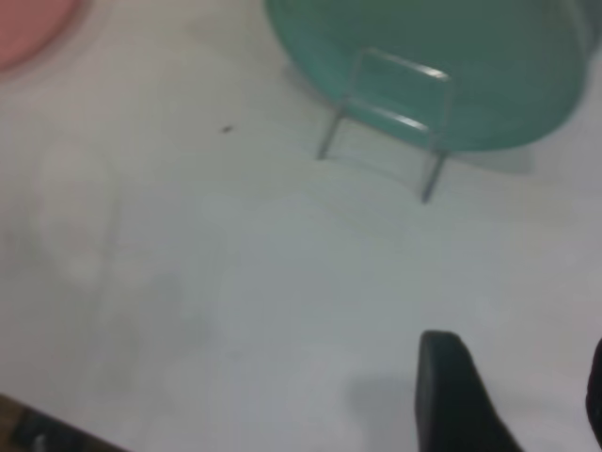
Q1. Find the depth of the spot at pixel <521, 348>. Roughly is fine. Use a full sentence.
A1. The distance from the camera to the spot at pixel <521, 348> is 392 millimeters.

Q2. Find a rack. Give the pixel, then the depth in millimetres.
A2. <390, 113>, 427 millimeters

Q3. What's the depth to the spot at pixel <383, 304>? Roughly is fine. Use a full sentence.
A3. The image puts the spot at pixel <383, 304> at a depth of 406 millimeters.

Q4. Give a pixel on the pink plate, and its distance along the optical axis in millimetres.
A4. <23, 29>, 480 millimeters

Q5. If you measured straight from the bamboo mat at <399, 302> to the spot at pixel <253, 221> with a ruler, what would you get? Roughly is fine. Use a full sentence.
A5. I can't answer that: there isn't a bamboo mat in the photo.

